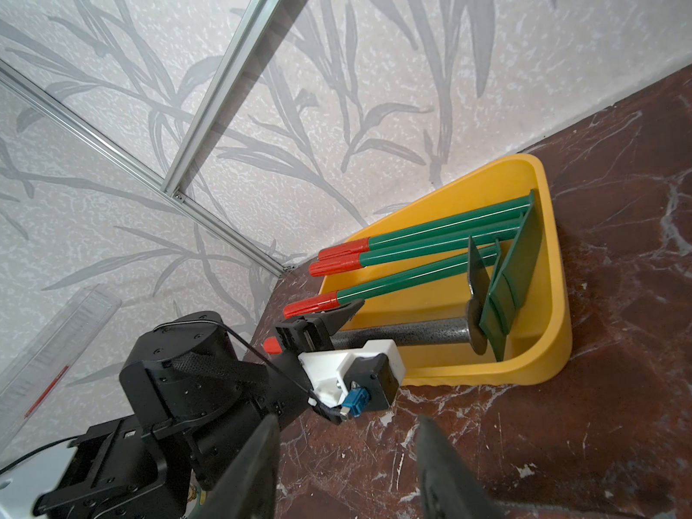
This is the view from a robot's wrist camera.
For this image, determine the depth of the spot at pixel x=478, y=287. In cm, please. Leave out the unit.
28.0
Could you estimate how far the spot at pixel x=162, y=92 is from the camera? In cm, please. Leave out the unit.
60.1
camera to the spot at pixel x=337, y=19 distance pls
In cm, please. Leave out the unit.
42.4
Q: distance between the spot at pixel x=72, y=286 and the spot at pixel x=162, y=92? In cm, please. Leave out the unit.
44.8
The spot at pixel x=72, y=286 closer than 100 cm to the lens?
yes
